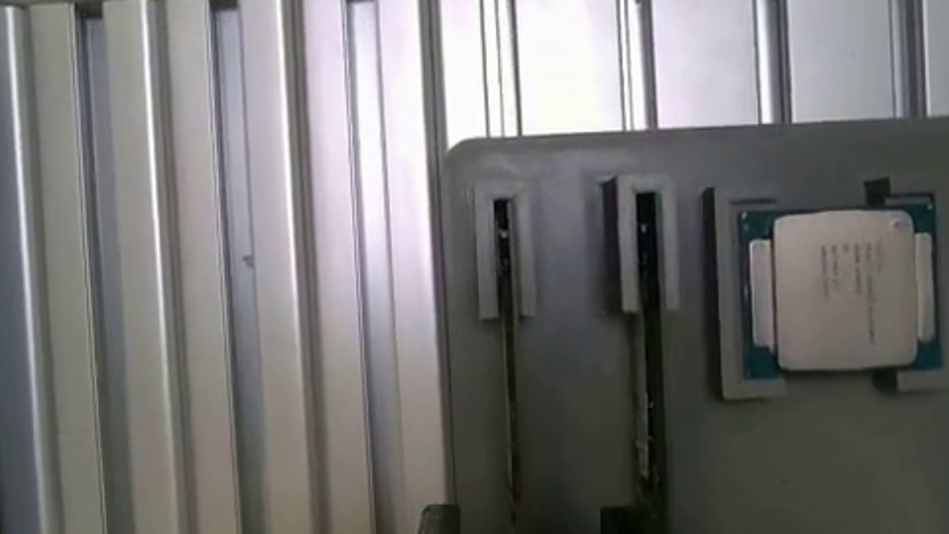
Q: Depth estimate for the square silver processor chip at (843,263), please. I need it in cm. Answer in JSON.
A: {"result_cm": 20}
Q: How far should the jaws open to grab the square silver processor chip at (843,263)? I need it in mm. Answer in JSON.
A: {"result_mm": 38}
